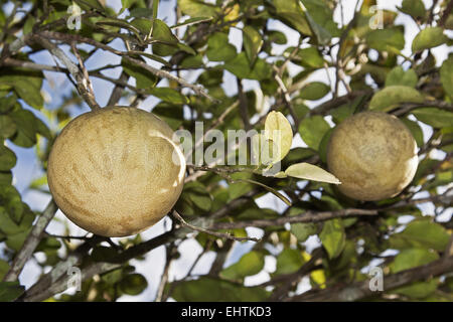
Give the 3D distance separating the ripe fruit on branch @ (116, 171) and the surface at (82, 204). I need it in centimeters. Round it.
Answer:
3 centimeters
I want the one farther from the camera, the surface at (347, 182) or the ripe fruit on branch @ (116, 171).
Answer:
The surface at (347, 182)
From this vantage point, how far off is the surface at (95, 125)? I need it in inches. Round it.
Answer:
17 inches
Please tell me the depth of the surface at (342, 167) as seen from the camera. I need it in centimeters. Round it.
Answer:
55 centimeters
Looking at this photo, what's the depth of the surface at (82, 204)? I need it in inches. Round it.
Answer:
17 inches
